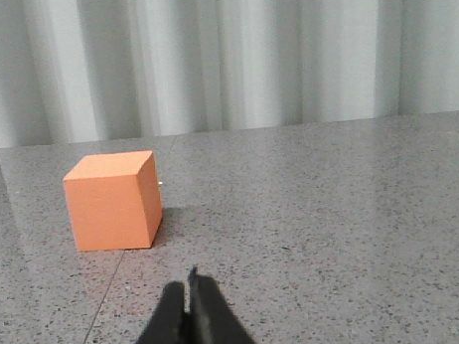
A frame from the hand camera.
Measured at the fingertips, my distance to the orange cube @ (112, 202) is 10 inches.
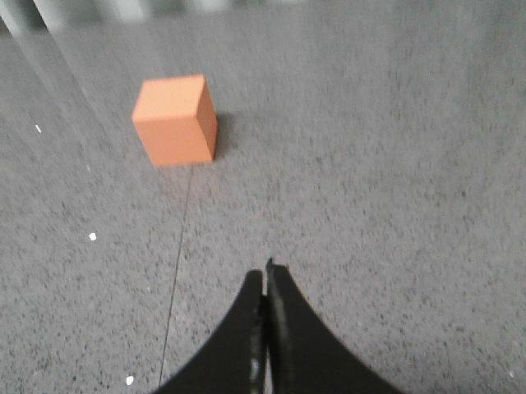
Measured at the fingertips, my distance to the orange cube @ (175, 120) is 11 inches.
